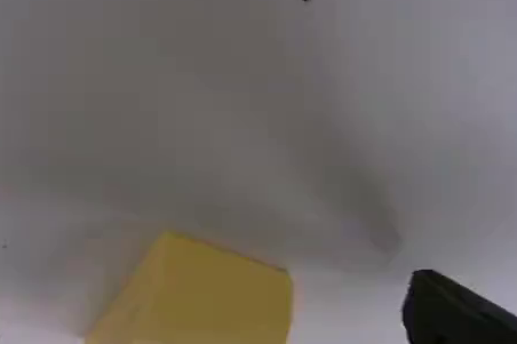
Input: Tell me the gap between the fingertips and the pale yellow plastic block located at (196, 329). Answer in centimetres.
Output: 0.7
